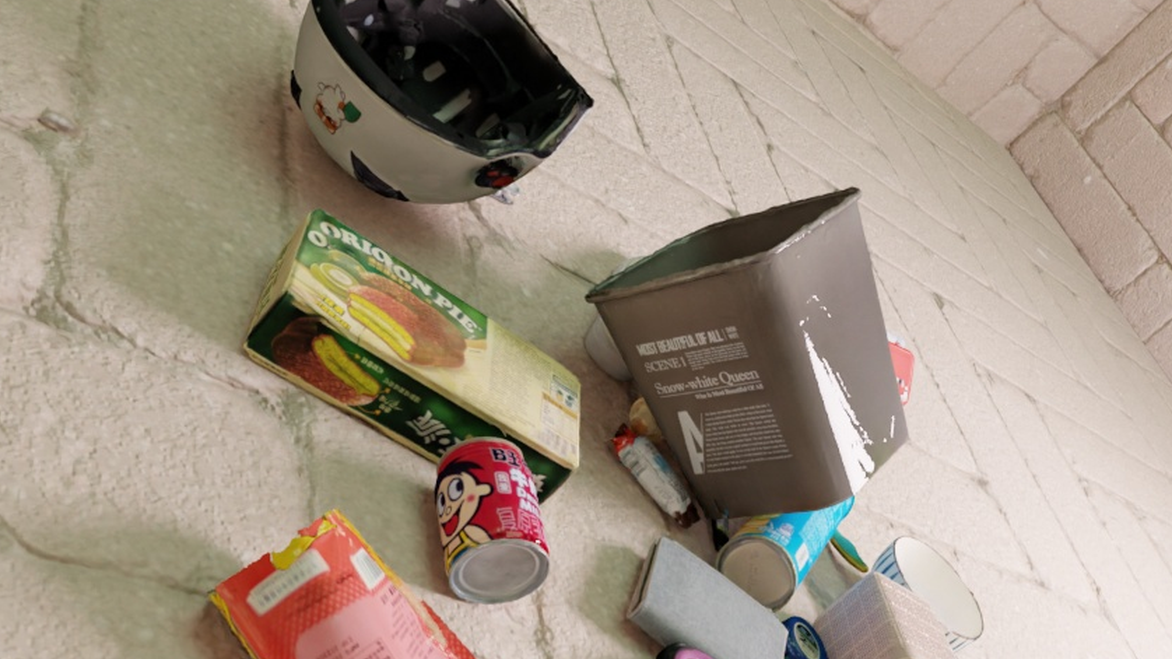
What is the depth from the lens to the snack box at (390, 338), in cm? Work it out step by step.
Edges: (269, 278), (579, 461)
True size across the line of sight ≈ 25.6 cm
Apparent size = √((579 − 269)² + (461 − 278)²) = 360 px
Focal length ≈ 1280 px
Distance from the camera = focal length × true size / apparent size = 1280 × 25.6 / 360 = 91.0 cm
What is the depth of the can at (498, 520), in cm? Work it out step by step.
Edges: (474, 438), (505, 603)
True size across the line of sight ≈ 11.0 cm
Apparent size = √((505 − 474)² + (603 − 438)²) = 168 px
Distance from the camera = focal length × true size / apparent size = 1280 × 11.0 / 168 = 83.8 cm
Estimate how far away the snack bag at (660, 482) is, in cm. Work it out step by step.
Edges: (617, 429), (694, 523)
True size across the line of sight ≈ 10.1 cm
Apparent size = √((694 − 617)² + (523 − 429)²) = 122 px
Distance from the camera = focal length × true size / apparent size = 1280 × 10.1 / 122 = 106.0 cm
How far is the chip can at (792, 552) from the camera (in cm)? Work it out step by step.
Edges: (850, 498), (772, 611)
True size across the line of sight ≈ 12.0 cm
Apparent size = √((850 − 772)² + (611 − 498)²) = 137 px
Distance from the camera = focal length × true size / apparent size = 1280 × 12.0 / 137 = 112.1 cm
